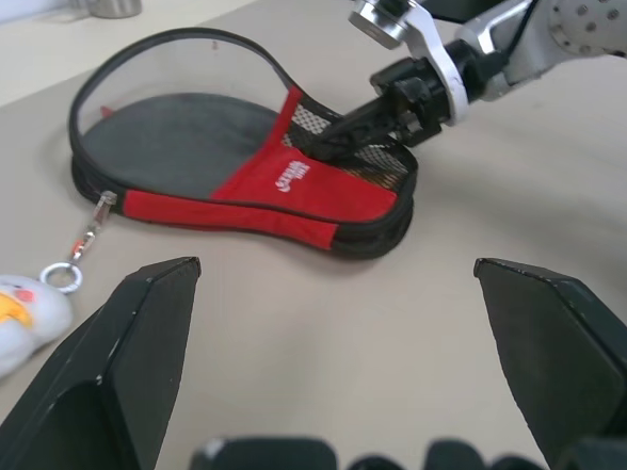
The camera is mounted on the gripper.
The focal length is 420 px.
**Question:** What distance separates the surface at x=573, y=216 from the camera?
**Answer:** 0.319 m.

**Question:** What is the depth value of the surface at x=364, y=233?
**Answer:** 0.273 m.

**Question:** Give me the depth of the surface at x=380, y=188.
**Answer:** 0.315 m.

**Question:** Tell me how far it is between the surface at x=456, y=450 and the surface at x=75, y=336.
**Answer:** 0.058 m.

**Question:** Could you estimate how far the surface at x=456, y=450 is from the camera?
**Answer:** 0.056 m.

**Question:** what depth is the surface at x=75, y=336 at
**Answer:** 0.063 m.

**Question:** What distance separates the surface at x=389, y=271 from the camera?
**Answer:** 0.270 m.

